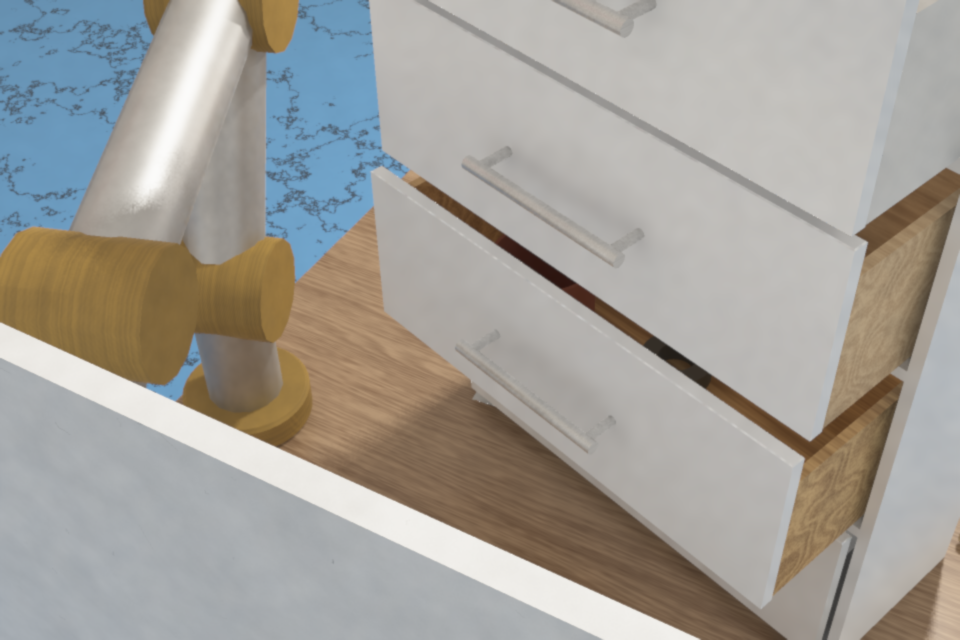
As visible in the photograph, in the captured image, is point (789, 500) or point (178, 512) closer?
point (178, 512)

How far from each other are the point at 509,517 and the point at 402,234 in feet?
1.024

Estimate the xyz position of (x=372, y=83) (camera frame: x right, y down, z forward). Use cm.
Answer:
(-27.6, -60.8, 326.8)

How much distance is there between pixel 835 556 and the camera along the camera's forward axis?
3.211 feet

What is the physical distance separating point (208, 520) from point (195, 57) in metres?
0.457

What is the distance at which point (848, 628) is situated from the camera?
1.050 m

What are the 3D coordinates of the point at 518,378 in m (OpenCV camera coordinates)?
(0.031, 0.047, 1.016)

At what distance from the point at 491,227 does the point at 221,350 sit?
28.0 cm

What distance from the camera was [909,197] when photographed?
0.869 metres

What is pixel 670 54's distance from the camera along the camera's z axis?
2.356 ft

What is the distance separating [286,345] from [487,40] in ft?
1.974

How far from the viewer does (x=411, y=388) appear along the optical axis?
1327 millimetres

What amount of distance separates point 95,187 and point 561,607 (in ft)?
1.697

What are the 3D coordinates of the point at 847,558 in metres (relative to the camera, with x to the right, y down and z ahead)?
(0.289, 0.188, 1.002)

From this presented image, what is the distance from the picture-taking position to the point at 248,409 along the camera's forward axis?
4.124 feet

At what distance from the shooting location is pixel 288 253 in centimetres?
120.1

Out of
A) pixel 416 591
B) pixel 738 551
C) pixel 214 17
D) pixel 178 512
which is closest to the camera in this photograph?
pixel 416 591

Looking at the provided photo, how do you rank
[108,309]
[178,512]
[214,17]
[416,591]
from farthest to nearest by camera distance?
[214,17], [108,309], [178,512], [416,591]

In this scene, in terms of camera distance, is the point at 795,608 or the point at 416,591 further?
the point at 795,608

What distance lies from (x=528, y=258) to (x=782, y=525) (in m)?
0.370

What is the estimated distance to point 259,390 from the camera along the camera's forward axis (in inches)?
49.11

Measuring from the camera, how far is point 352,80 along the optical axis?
3280mm

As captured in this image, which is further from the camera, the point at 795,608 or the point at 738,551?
the point at 795,608
